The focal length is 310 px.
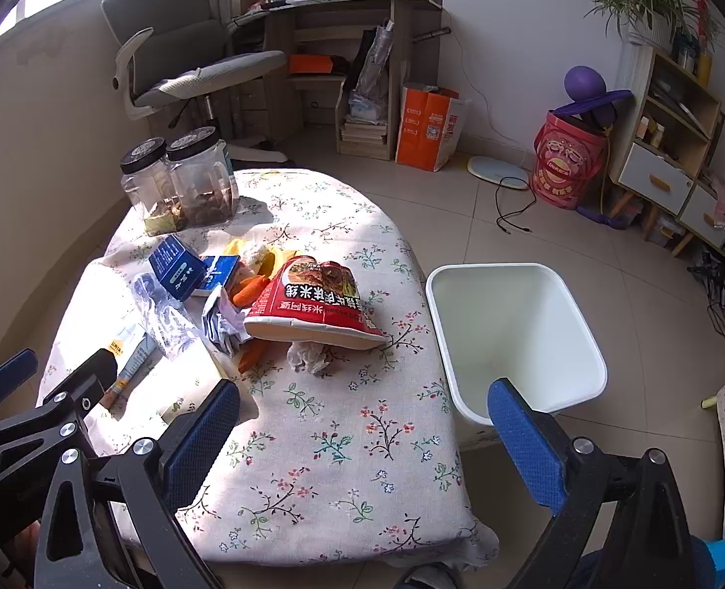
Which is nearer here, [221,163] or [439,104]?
[221,163]

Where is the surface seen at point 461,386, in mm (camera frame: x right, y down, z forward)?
(181, 168, 520)

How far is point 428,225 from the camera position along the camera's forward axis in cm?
90.6

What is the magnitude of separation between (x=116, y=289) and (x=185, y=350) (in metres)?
0.269

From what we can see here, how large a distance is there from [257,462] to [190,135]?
0.502m

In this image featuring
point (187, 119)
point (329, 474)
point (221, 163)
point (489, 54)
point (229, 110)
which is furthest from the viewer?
point (229, 110)

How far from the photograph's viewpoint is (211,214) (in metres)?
0.482

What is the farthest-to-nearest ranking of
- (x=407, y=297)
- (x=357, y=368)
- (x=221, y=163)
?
1. (x=221, y=163)
2. (x=407, y=297)
3. (x=357, y=368)

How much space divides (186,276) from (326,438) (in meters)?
0.259

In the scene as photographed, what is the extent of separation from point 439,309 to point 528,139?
1.188 metres

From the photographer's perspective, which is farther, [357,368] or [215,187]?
[215,187]

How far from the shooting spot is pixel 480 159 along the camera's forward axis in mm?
1209

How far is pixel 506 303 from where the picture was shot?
45.7 cm

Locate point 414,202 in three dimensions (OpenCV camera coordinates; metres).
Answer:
(0.175, -0.310, 0.989)

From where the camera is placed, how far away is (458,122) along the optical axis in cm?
102.0

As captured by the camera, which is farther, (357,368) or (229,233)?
(229,233)

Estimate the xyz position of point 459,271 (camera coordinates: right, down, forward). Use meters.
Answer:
(0.135, -0.032, 0.407)

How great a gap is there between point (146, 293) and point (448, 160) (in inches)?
49.05

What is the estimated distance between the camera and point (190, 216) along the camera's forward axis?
1.556 ft

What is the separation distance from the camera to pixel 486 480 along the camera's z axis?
0.438m

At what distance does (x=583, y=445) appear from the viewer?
61mm

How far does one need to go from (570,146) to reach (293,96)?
131.0 cm

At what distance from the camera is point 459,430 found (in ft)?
0.989
